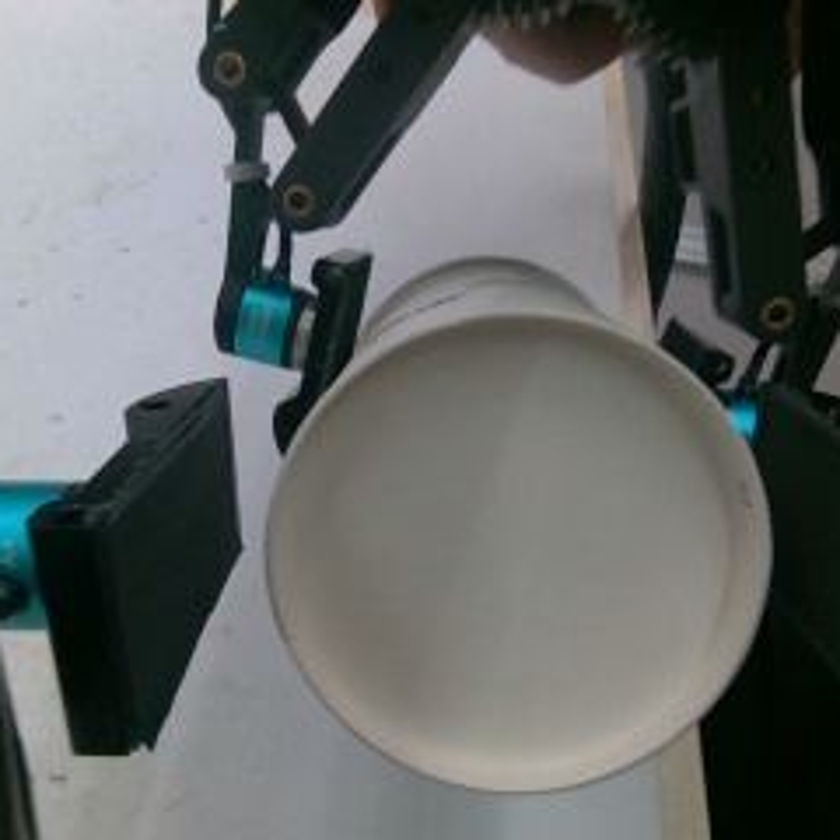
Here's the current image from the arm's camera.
narrower than 0.021 m, the white paper cup?
No.
